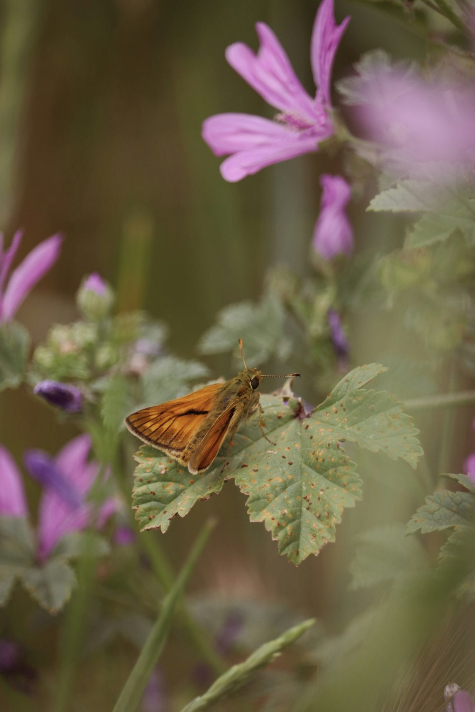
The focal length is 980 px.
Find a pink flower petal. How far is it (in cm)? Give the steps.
Position in the image: (243, 132)
Edges: (202, 133), (298, 132)
Size in pixels = √((298 - 202)² + (133 - 132)²) = 96 px
Real size ≈ 1.7 cm
Depth = focal length · real size / size in pixels = 980 · 1.7 / 96 = 17.4 cm
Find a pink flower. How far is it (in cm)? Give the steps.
Position in the image: (333, 219)
Edges: (330, 258), (335, 176)
Size in pixels = √((335 - 330)² + (258 - 176)²) = 82 px
Real size ≈ 1.7 cm
Depth = focal length · real size / size in pixels = 980 · 1.7 / 82 = 20.3 cm
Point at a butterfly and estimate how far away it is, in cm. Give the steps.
Position in the image: (201, 418)
Edges: (149, 444), (299, 373)
Size in pixels = √((299 - 149)² + (444 - 373)²) = 166 px
Real size ≈ 2.7 cm
Depth = focal length · real size / size in pixels = 980 · 2.7 / 166 = 15.9 cm
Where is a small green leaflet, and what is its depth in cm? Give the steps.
Position in the image: (287, 464)
Edges: (137, 513), (411, 424)
Size in pixels = √((411 - 137)² + (513 - 424)²) = 288 px
Real size ≈ 4.4 cm
Depth = focal length · real size / size in pixels = 980 · 4.4 / 288 = 15.0 cm
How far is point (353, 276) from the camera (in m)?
0.201
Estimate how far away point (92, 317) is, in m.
0.195
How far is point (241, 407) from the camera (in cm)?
16.1
